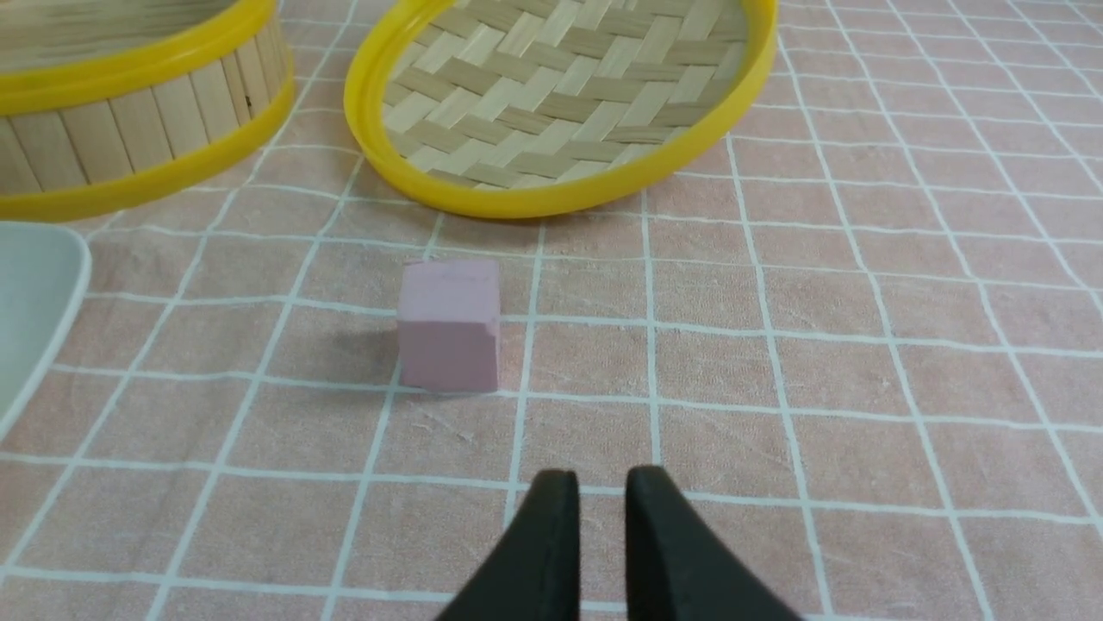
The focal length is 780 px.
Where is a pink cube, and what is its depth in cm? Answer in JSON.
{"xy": [450, 300], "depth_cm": 26.8}
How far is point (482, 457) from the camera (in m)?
0.263
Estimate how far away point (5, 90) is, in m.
0.310
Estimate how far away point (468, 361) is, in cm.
27.3
